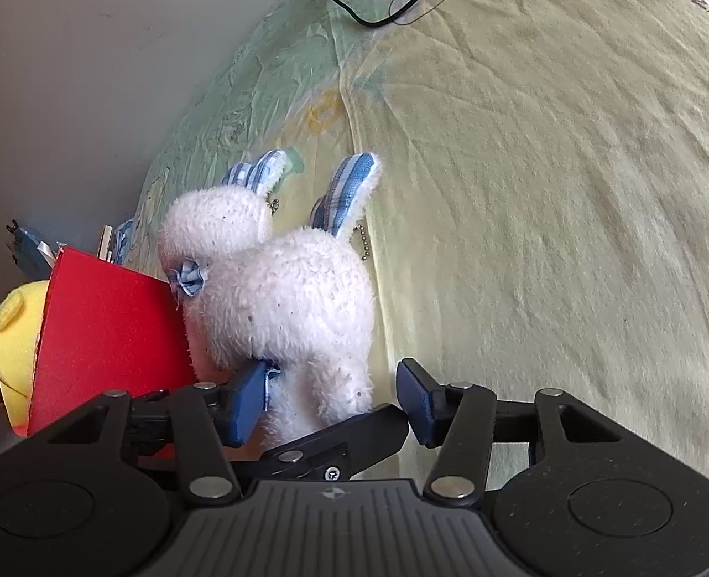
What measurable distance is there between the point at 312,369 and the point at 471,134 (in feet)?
0.414

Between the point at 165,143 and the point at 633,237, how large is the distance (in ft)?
2.514

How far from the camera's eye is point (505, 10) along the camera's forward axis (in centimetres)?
17.5

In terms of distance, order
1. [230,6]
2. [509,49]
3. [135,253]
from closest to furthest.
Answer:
[509,49], [230,6], [135,253]

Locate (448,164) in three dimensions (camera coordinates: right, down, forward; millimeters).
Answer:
(44, -57, 182)

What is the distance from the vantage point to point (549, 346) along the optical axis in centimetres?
12.7

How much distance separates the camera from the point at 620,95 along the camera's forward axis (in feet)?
0.403

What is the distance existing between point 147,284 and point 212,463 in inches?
10.85

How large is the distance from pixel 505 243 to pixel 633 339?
6.3 cm

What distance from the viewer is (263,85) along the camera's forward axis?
39.3 cm

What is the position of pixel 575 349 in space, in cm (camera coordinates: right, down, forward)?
(7.2, 2.0, 12.0)

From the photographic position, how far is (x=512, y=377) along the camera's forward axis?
5.25 inches

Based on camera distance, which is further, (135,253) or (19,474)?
(135,253)

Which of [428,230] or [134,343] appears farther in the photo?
[134,343]

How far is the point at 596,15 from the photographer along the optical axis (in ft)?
0.439

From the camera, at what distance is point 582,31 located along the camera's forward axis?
13.9 cm

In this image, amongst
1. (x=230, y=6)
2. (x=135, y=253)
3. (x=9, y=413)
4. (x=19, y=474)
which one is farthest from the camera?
(x=135, y=253)

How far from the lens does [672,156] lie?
0.344ft

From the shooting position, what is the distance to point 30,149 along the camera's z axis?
63.4cm

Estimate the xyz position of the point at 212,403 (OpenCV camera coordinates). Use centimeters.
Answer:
(-3.5, 2.9, 9.7)

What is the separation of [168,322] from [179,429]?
0.254 m

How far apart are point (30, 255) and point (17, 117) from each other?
479mm

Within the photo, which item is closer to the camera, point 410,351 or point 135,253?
point 410,351
